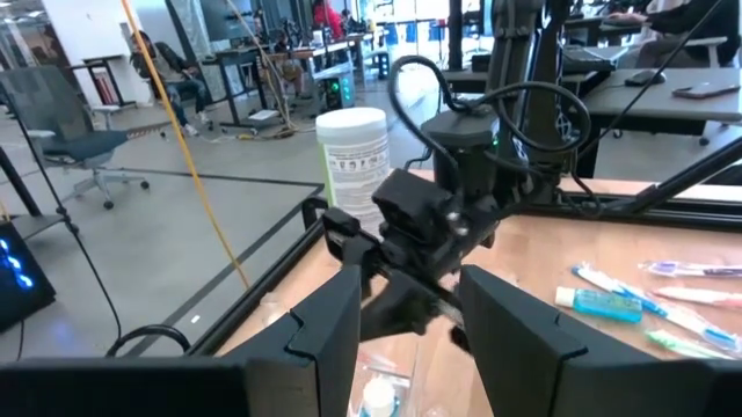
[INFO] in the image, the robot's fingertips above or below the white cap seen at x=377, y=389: above
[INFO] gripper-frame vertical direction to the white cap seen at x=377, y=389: down
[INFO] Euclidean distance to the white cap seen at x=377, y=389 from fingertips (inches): 12.8
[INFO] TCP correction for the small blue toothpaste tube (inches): right: 10.0 and down: 7.8
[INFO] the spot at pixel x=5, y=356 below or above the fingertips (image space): below
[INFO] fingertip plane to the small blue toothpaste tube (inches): 11.3
